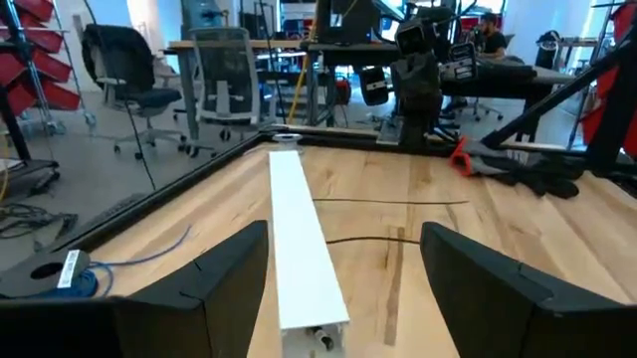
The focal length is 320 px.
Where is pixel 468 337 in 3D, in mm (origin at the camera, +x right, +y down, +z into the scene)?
(37, 39, 81)

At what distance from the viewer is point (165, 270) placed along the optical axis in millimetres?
357

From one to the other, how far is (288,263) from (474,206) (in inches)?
12.78

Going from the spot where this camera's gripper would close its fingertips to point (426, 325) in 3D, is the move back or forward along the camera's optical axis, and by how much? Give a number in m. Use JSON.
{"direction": "forward", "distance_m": 0.175}

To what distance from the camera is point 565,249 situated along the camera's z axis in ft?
1.257

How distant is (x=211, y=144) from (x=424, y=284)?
313.0cm

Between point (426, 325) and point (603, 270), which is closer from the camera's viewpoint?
point (426, 325)

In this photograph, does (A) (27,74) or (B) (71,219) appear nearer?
(B) (71,219)

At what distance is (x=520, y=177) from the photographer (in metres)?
0.555

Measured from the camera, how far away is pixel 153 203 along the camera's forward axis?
0.479m

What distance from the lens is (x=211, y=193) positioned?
0.531 metres

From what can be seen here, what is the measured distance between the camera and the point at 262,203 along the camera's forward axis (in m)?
0.500

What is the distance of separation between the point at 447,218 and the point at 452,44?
27.9cm

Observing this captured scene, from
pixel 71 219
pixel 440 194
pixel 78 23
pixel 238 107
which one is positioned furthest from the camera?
pixel 78 23

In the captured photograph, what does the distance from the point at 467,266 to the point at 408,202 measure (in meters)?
0.426

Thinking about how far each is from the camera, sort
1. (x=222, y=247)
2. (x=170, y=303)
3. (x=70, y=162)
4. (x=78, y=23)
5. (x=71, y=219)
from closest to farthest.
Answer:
(x=170, y=303), (x=222, y=247), (x=71, y=219), (x=70, y=162), (x=78, y=23)

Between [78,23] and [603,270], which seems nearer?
[603,270]

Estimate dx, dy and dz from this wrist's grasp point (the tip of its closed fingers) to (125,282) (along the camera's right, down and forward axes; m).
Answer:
(-0.218, 0.088, 0.230)

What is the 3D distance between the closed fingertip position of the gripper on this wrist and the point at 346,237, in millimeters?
306

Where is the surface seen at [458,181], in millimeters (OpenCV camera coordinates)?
(239, -2, 561)

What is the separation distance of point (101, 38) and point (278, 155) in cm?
302.7

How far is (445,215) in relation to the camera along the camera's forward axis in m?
0.457

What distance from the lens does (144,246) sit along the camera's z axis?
1.309 feet

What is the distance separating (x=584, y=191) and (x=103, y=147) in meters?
3.856

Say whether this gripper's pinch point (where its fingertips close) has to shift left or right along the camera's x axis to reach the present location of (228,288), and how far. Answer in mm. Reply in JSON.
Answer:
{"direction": "left", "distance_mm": 30}

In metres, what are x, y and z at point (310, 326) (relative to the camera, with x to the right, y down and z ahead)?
(-0.008, 0.100, 0.223)

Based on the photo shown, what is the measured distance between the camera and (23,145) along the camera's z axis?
8.524 ft
